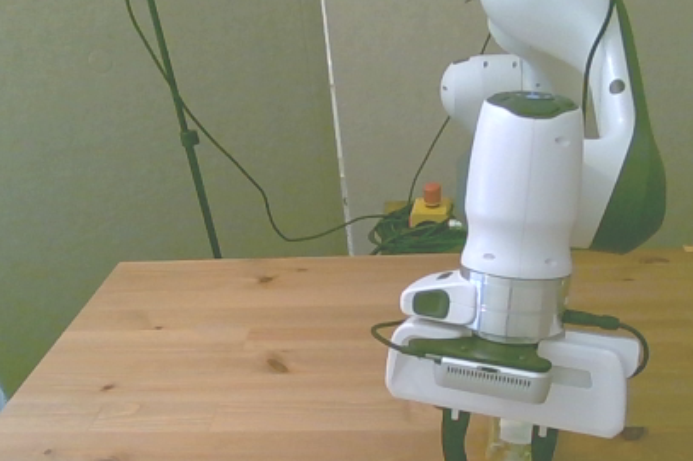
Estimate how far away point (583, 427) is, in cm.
52.8
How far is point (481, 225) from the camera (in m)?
0.50
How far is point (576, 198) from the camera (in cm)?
48.6
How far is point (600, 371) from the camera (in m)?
0.51
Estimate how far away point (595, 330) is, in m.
0.52
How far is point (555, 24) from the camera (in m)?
0.62
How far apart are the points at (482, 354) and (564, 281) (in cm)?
9.1
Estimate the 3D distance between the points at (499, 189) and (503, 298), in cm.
8.0
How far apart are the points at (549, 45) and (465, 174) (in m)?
0.20
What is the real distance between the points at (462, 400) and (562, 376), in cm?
8.6
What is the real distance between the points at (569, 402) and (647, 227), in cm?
16.3
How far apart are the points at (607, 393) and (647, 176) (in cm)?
18.2
